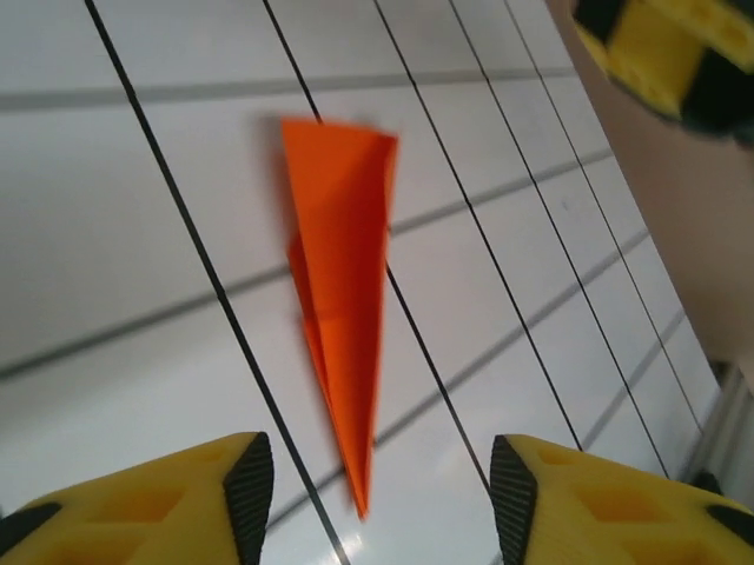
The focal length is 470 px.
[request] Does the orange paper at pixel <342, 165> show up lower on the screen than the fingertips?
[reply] no
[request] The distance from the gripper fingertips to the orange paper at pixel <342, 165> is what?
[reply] approx. 0.198 m
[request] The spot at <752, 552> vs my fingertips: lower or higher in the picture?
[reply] lower
